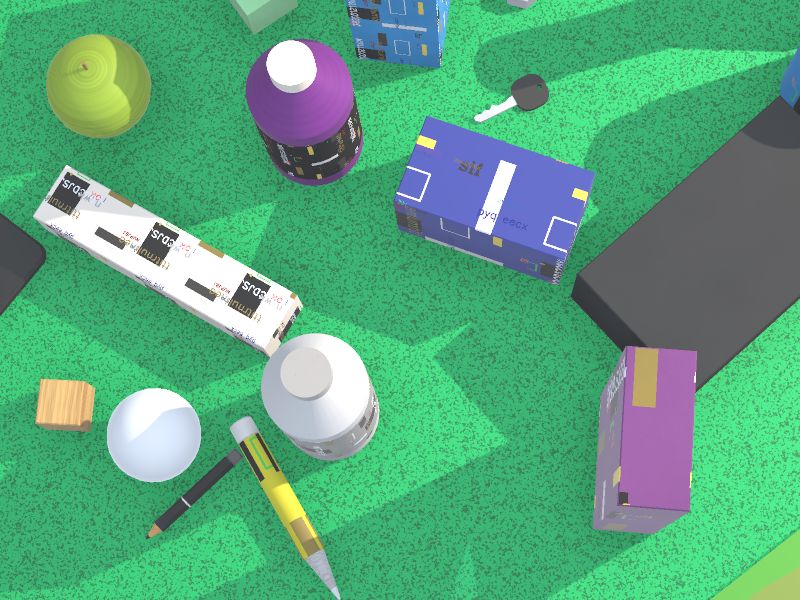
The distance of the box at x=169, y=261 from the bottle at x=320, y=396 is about 19.5cm.
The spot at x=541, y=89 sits 106.1cm from the camera.
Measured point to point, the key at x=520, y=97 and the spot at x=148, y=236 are 28.2cm apart.
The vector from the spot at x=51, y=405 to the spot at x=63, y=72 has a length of 22.9cm.
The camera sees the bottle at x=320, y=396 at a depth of 87.3cm.
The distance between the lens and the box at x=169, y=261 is 101.0cm.
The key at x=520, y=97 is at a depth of 106.0cm.
